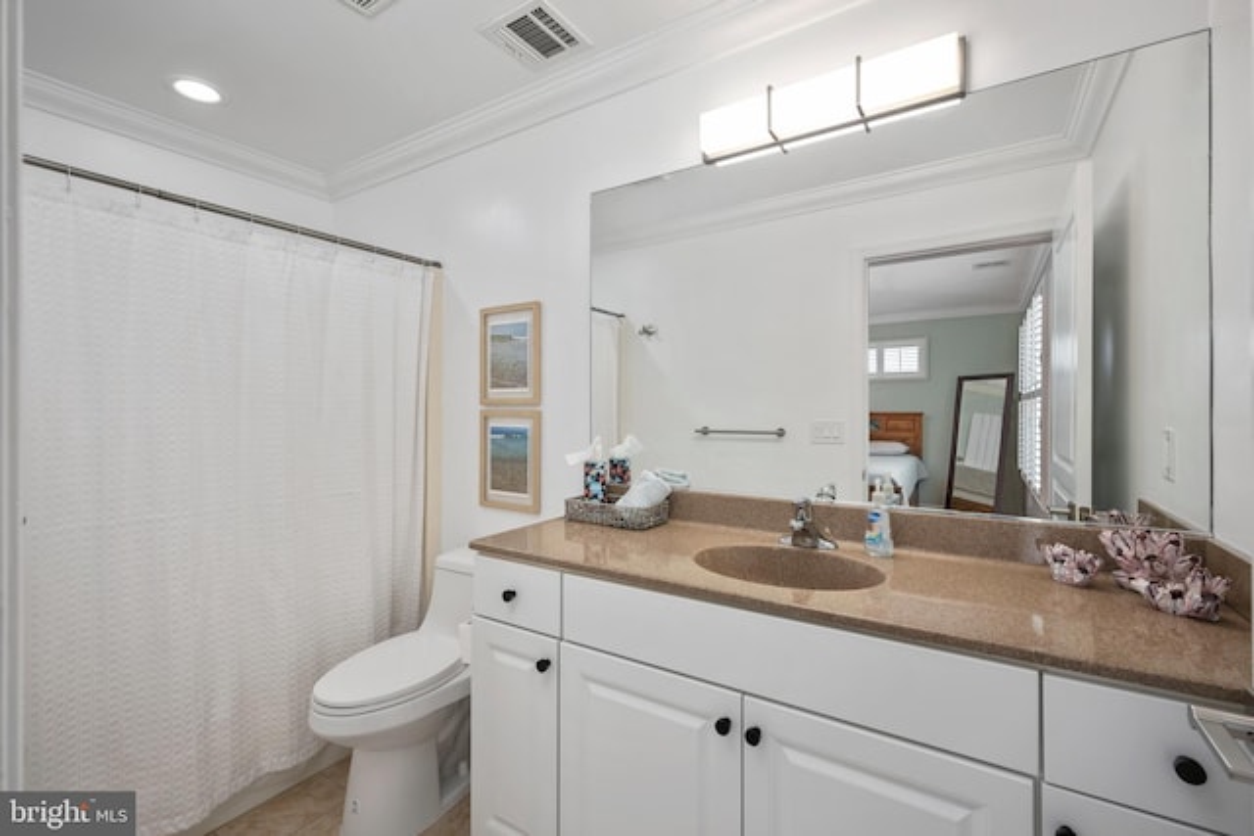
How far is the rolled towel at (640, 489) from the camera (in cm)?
172.0
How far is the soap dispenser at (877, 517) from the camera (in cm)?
138.4
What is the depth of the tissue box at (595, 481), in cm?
181.9
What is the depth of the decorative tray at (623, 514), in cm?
170.9
